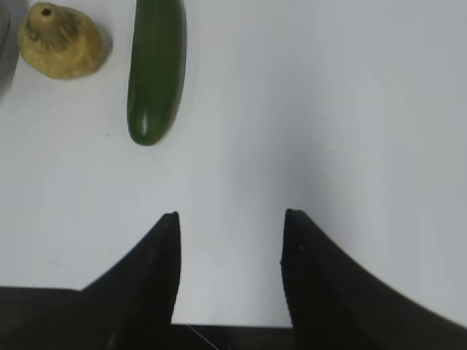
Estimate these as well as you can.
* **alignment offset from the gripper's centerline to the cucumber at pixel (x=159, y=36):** 6.3 centimeters to the left and 4.0 centimeters up
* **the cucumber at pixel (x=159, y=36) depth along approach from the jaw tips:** 25.9 centimeters
